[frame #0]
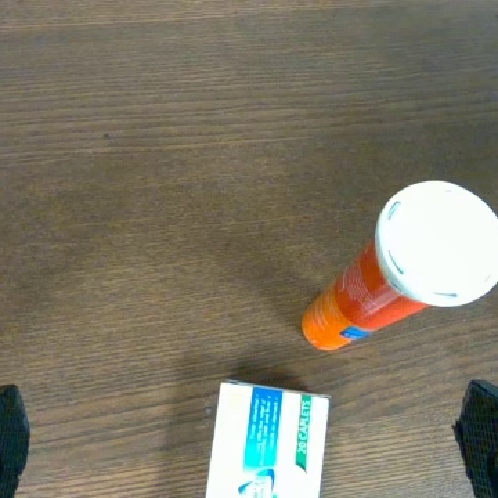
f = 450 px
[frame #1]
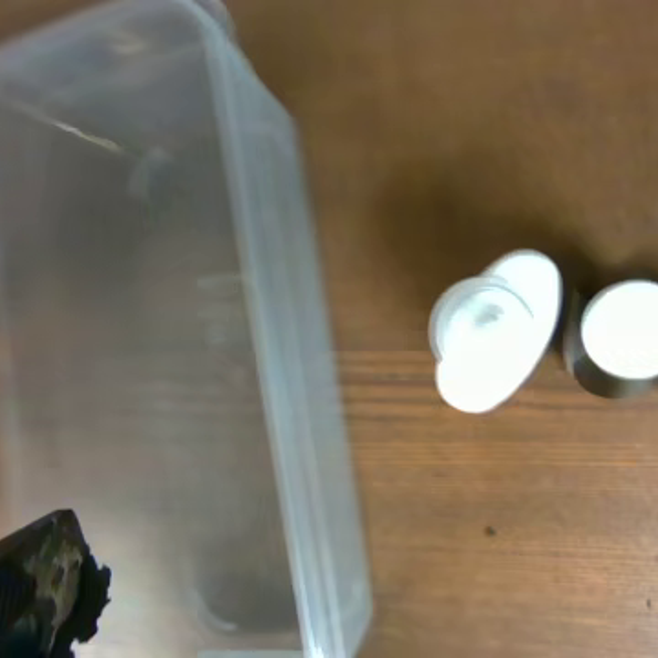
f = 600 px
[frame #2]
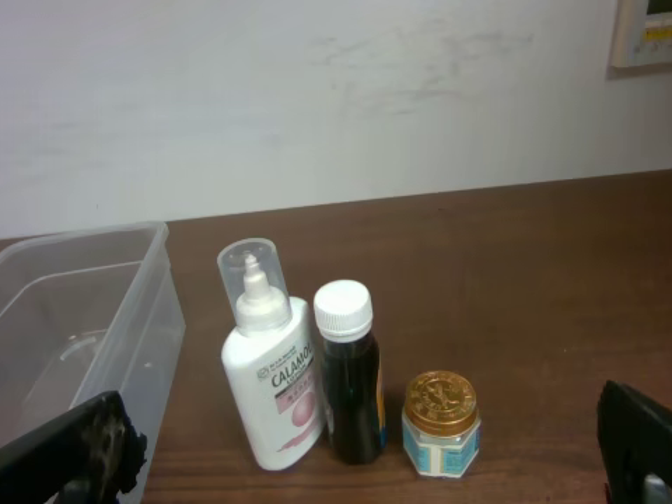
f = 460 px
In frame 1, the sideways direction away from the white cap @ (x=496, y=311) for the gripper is left.
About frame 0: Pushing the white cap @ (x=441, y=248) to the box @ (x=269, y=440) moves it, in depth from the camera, farther
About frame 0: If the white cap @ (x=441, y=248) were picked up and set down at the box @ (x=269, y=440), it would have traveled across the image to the left.
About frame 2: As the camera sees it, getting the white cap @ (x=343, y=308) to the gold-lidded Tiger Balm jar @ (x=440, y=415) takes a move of 5.1 centimetres right, 5.7 centimetres down and 1.0 centimetres forward.
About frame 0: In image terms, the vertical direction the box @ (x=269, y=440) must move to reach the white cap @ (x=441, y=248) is up.
